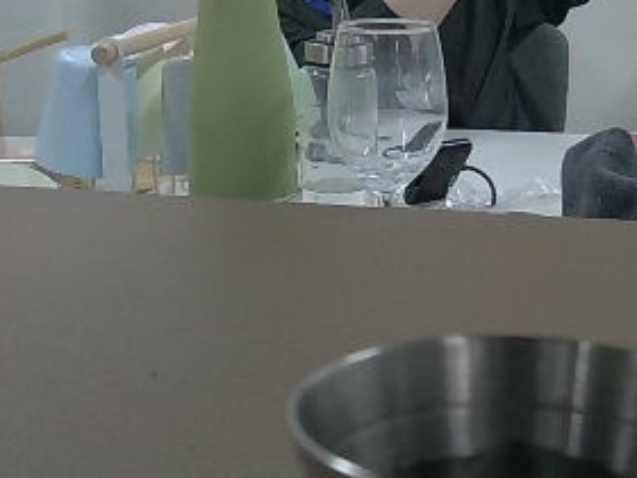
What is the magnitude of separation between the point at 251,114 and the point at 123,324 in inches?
9.62

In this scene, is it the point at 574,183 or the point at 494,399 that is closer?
the point at 494,399

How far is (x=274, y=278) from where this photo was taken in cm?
49.0

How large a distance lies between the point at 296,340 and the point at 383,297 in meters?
0.055

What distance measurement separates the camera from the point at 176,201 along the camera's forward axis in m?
0.618

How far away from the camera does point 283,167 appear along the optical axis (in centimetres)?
68.3

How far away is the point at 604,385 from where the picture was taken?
13.0cm

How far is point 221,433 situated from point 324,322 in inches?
3.83

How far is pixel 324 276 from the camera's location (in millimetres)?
491

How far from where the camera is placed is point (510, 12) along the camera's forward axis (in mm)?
1386

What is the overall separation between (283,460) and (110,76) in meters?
0.465

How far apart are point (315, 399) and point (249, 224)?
0.430 meters

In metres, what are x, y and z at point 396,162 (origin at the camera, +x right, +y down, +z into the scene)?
(0.049, -0.048, 0.659)

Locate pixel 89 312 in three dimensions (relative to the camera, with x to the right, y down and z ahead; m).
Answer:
(-0.096, 0.031, 0.460)

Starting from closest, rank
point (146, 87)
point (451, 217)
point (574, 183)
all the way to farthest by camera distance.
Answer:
point (451, 217) → point (574, 183) → point (146, 87)

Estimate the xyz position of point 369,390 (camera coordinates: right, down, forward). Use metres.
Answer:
(0.006, 0.018, 0.126)

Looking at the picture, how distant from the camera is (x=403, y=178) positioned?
0.669 metres

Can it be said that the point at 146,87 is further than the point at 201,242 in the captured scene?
Yes

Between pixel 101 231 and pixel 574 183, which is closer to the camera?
pixel 101 231

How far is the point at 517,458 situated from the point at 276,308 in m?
0.328

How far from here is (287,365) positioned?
1.318 ft

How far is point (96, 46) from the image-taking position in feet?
2.429

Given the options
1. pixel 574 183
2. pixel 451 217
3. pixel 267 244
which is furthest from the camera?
pixel 574 183
